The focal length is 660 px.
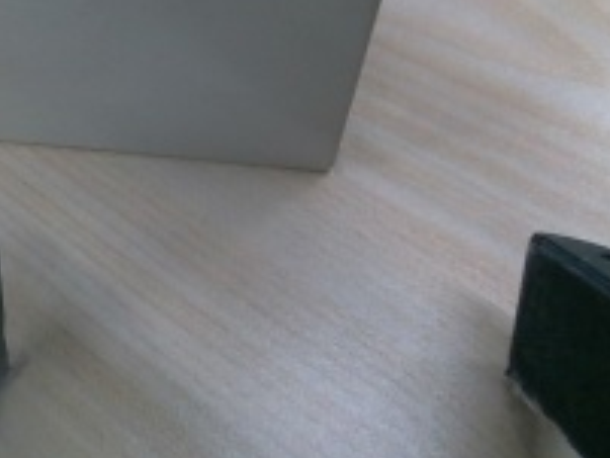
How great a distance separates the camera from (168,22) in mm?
104

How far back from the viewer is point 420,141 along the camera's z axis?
0.441 ft

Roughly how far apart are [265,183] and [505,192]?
0.147ft

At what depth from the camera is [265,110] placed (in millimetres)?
117

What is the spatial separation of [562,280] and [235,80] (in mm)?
59

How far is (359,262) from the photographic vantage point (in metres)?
0.12

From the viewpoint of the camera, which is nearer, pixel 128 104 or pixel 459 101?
pixel 128 104

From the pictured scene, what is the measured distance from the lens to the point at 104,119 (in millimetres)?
119

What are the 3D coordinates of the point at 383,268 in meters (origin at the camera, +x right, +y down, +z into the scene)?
(0.013, 0.007, 0.120)

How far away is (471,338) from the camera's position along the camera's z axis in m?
0.12

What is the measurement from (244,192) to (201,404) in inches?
1.59

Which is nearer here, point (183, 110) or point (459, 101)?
point (183, 110)

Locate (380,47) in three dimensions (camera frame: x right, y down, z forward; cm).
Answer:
(1.6, -3.9, 14.6)

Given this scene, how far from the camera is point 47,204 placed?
11.7 cm

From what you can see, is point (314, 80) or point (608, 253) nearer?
point (608, 253)

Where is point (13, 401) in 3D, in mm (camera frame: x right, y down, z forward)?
(-46, 28, 99)

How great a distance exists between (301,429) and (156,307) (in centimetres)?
3.1

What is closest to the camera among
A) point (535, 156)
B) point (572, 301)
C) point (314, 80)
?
point (572, 301)

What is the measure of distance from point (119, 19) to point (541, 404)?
0.09m

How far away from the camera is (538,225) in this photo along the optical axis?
5.05 inches

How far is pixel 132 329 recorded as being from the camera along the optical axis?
108mm

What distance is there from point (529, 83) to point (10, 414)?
4.69 inches

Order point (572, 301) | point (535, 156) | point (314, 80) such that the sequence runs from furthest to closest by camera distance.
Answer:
point (535, 156) > point (314, 80) > point (572, 301)
